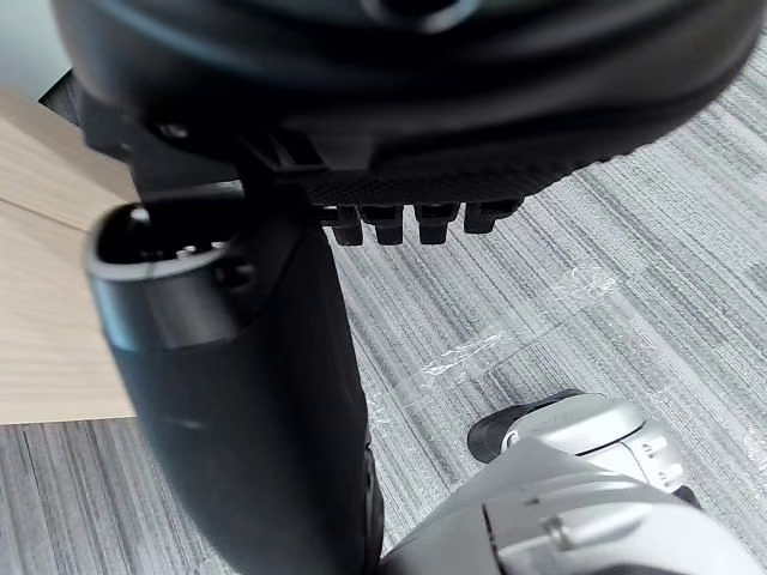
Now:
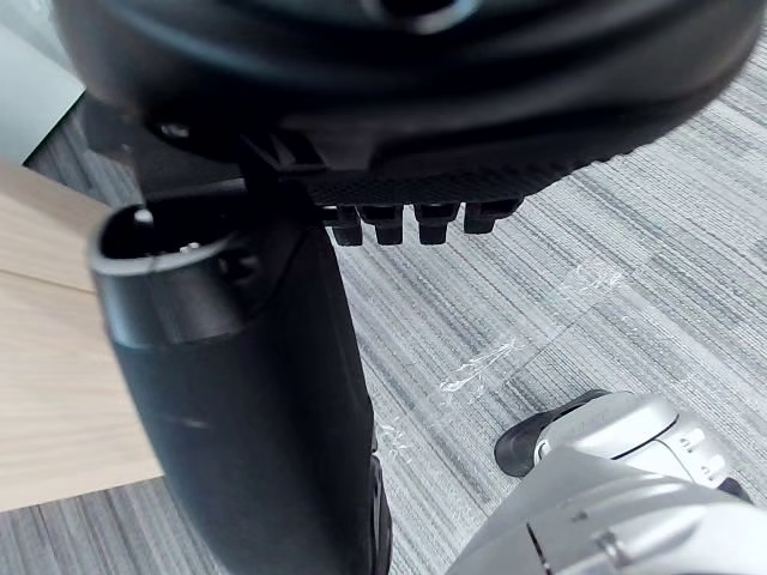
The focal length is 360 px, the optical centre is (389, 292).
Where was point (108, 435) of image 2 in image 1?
[97, 373]
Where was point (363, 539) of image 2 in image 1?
on the gripper
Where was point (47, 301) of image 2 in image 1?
[51, 238]
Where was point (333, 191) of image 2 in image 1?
on the gripper
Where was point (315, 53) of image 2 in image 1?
on the gripper
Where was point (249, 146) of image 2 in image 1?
on the gripper
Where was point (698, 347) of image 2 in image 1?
[678, 361]
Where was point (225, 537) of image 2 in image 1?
on the gripper
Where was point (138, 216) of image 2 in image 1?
on the gripper
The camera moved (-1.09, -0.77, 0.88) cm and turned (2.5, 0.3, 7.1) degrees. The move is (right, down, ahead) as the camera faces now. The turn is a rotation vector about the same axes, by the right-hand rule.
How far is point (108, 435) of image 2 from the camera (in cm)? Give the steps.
Same point in image 1: (97, 373)
Lens distortion: small
Corrected for the turn = (97, 373) rotated by (-2.5, -0.3, -7.1) degrees = (103, 426)
Shift in y = 426 − 435 = -9 px, too small to triangulate
Estimated depth ≈ 42.8 cm
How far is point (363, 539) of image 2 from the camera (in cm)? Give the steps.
Same point in image 1: it moves with the camera, so can't triangulate
Estimated depth ≈ 7.3 cm
